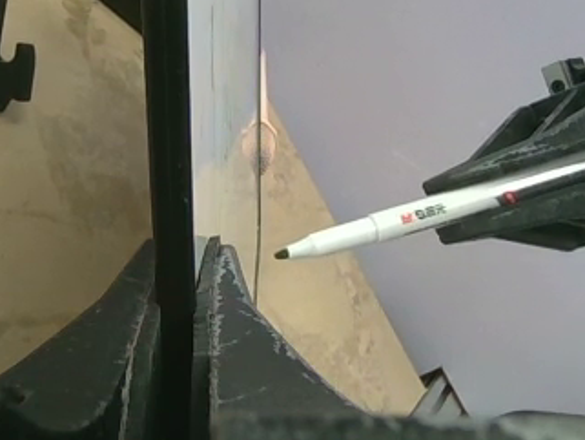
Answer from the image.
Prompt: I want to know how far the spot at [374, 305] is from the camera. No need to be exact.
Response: 73 cm.

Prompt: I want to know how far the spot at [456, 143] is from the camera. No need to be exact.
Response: 72 cm.

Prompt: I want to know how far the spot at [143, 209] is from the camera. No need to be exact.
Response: 45 cm.

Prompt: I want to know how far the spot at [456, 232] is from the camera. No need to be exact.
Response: 24 cm.

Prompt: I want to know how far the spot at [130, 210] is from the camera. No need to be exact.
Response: 44 cm.

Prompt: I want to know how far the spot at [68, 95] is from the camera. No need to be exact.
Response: 44 cm.

